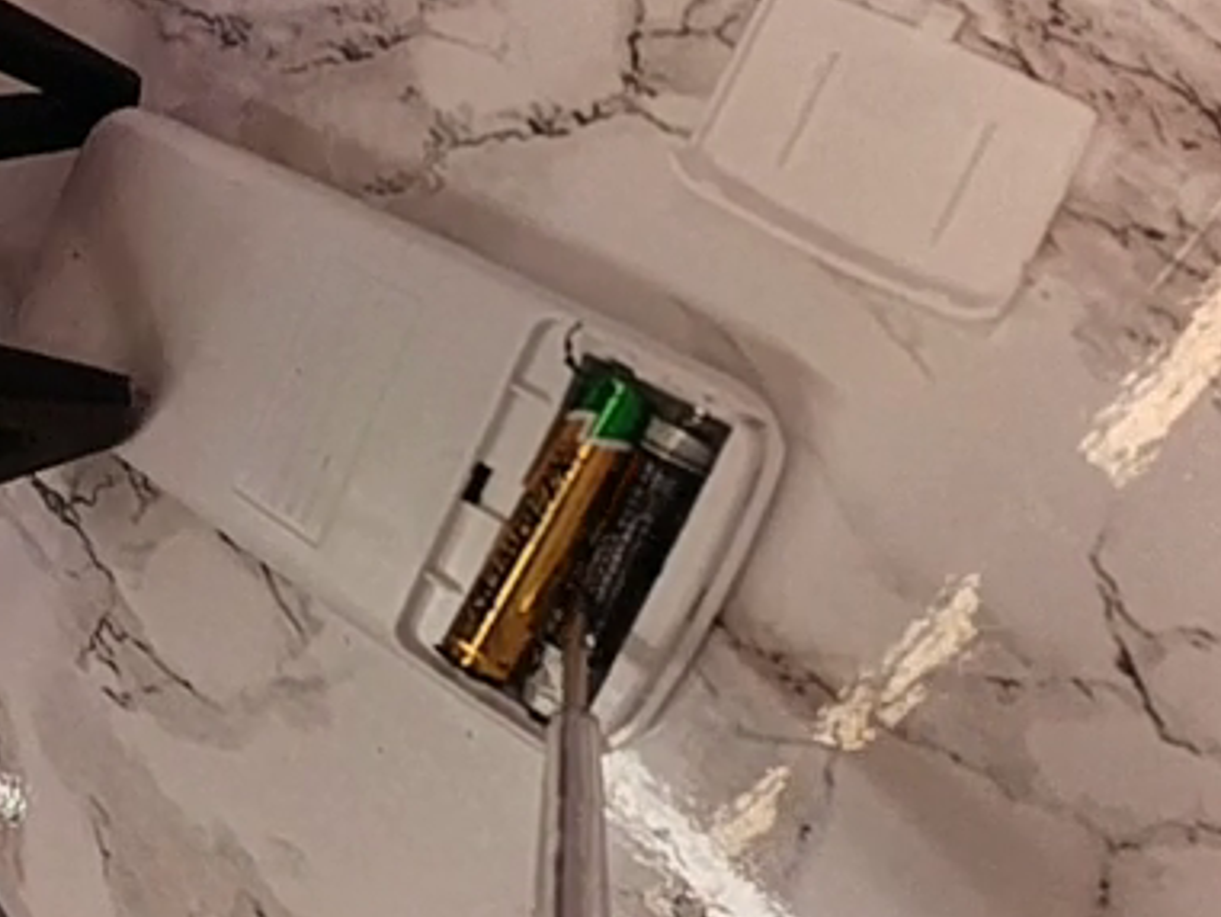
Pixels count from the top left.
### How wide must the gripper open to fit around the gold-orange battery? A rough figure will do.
11 millimeters

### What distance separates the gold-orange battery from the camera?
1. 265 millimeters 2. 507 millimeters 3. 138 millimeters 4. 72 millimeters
3

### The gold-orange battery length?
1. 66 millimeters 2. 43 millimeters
2

